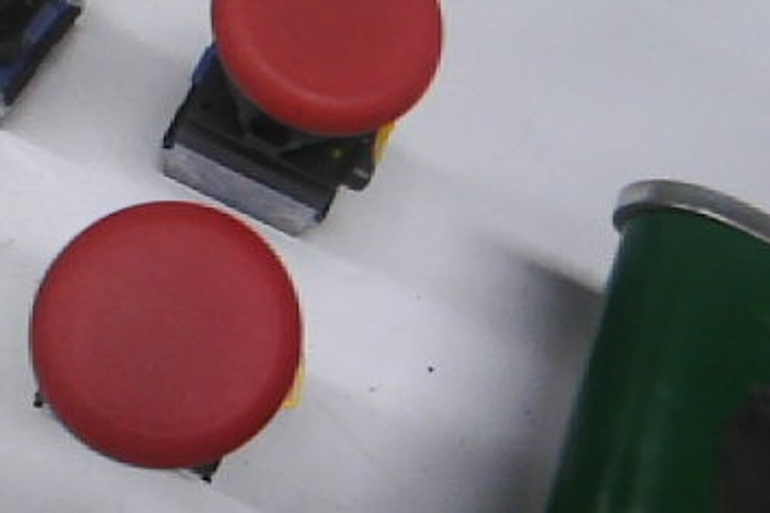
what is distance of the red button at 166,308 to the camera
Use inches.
6.0 in
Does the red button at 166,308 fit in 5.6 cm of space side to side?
yes
